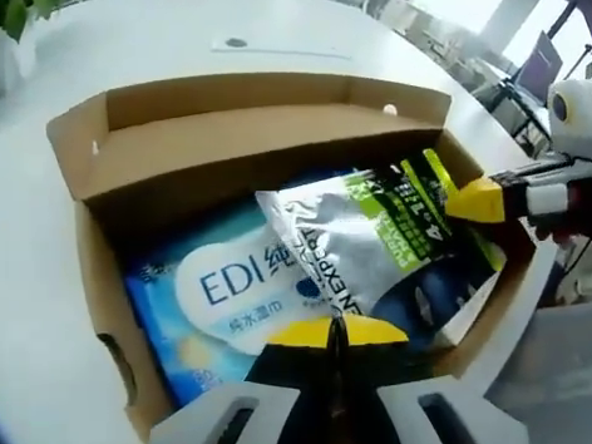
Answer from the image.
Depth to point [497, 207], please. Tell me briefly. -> It's about 5.7 in away.
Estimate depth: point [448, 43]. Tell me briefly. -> Roughly 123.6 in from the viewpoint.
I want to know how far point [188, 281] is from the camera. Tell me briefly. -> 5.7 in or so.
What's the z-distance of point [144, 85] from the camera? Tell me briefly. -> Approximately 7.8 in.
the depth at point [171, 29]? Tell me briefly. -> It's 14.5 in away.
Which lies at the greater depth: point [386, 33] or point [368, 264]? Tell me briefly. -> Point [386, 33] sits farther back.
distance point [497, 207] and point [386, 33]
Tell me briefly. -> Just about 35.4 in.
